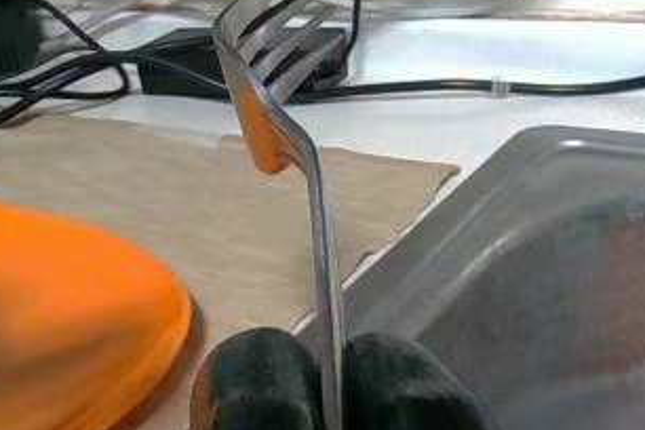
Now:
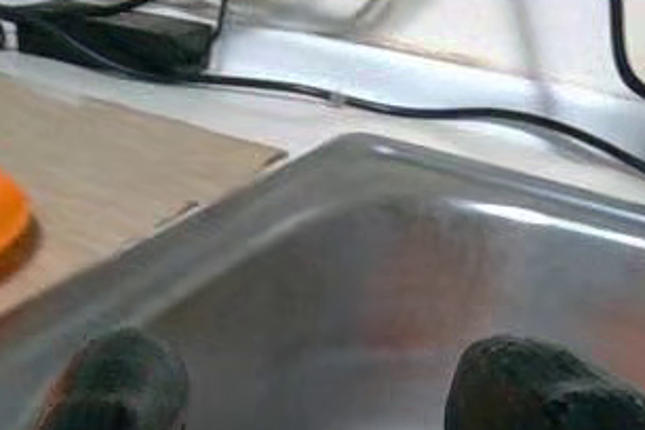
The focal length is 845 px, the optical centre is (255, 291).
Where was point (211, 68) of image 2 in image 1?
[350, 77]
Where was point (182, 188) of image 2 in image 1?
[350, 235]
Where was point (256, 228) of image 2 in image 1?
[444, 273]
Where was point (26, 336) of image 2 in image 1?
out of view
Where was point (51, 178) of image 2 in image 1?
[204, 245]
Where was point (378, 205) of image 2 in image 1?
[581, 216]
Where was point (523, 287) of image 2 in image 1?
out of view
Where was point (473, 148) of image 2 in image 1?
out of view
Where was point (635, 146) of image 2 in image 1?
out of view
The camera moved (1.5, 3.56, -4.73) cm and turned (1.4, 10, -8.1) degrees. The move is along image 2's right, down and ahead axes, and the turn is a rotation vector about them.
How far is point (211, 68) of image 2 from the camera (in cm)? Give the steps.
Match in image 1: (350, 77)
Lens distortion: small
With the camera's turn undone = (350, 77) rotated by (-1.4, -10, 8.1) degrees = (230, 105)
Shift in y = 105 - 68 = 37 px
Pixels from centre = 105 - 291 = -186 px
Depth = (focal length * move down - pixels from centre * move ahead) / shift = (845 * 3.56 - (-186) * (-4.73)) / 37 = (3008.2 - 879.78) / 37 = 2128.42 / 37 = 57.5 cm
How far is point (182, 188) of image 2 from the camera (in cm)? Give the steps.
Match in image 1: (350, 235)
Lens distortion: small
With the camera's turn undone = (350, 235) rotated by (-1.4, -10, 8.1) degrees = (208, 259)
Shift in y = 259 - 188 = 71 px
Pixels from centre = 259 - 291 = -32 px
Depth = (focal length * move down - pixels from centre * move ahead) / shift = (845 * 3.56 - (-32) * (-4.73)) / 71 = (3008.2 - 151.36) / 71 = 2856.84 / 71 = 40.2 cm
